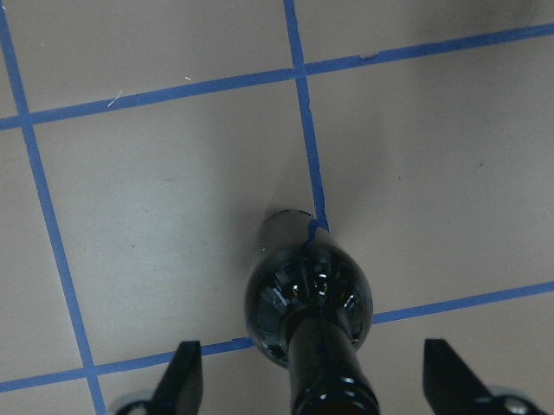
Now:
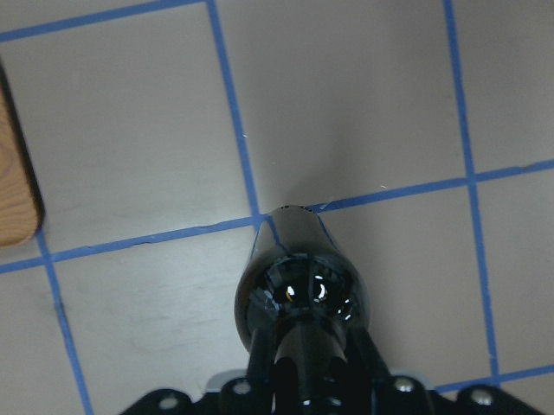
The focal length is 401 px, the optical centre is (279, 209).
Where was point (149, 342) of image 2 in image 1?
out of view
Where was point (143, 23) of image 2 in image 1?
out of view
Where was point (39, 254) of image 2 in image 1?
out of view
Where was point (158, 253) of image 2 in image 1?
out of view
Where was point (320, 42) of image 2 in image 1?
out of view
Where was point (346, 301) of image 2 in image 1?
moved
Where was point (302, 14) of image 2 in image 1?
out of view
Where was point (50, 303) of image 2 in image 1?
out of view
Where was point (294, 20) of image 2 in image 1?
out of view
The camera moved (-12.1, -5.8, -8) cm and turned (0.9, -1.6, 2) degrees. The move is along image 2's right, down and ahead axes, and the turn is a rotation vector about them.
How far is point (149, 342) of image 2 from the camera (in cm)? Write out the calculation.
Match in image 1: out of view, so can't triangulate
Depth by eye ~ 45.6 cm
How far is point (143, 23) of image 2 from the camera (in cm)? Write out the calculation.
Match in image 1: out of view, so can't triangulate
Depth by eye ~ 40.9 cm
